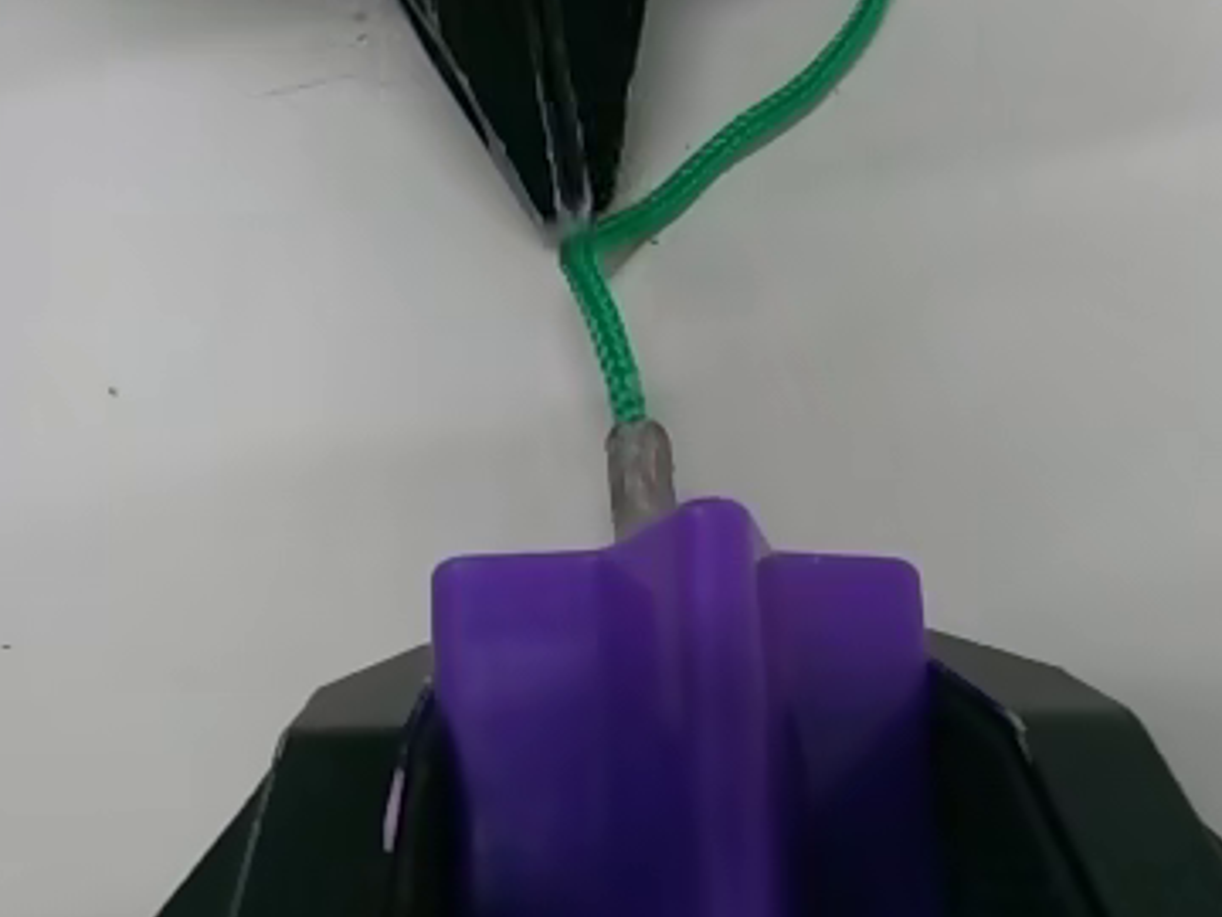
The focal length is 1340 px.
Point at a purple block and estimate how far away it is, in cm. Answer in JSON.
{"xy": [683, 708], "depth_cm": 7.7}
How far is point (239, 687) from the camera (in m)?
0.105
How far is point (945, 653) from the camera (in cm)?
8.6
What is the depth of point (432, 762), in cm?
7.8
